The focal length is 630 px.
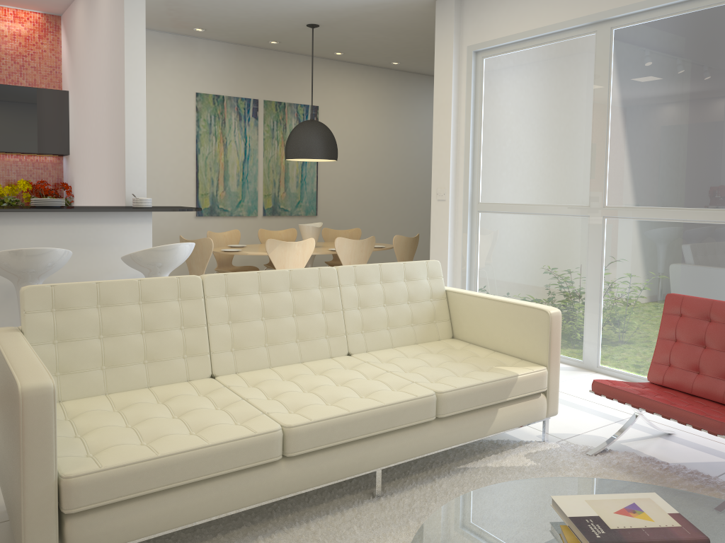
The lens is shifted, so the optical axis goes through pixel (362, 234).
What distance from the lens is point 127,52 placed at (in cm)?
474

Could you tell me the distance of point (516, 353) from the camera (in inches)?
137

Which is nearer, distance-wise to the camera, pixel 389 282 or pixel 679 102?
pixel 389 282

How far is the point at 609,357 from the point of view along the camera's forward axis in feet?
15.5

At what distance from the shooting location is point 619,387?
122 inches

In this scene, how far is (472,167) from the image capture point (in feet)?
19.0

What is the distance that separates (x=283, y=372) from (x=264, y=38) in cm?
549

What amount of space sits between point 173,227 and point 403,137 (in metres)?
3.74

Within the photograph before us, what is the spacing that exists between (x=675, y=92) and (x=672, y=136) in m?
0.29

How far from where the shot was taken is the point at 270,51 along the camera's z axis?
812 cm

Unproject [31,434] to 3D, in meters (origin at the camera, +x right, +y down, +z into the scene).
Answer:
(-1.00, 0.61, 1.90)

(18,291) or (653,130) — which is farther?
(653,130)

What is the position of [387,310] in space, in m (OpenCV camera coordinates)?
(0.15, 0.44, 3.65)

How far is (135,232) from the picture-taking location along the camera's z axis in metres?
4.25

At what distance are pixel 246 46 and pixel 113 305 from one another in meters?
5.81

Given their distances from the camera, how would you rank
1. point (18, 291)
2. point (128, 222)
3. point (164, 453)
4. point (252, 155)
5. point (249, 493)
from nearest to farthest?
point (164, 453), point (249, 493), point (18, 291), point (128, 222), point (252, 155)

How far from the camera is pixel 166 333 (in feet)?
9.54

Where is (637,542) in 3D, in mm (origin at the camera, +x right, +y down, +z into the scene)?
(703, 788, 1601)

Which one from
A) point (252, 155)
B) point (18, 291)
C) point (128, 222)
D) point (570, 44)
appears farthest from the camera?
point (252, 155)

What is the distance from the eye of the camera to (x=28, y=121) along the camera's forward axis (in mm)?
6272

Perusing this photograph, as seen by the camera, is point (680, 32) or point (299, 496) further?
point (680, 32)

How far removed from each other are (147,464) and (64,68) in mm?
5760

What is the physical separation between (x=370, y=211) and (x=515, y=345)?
586 centimetres
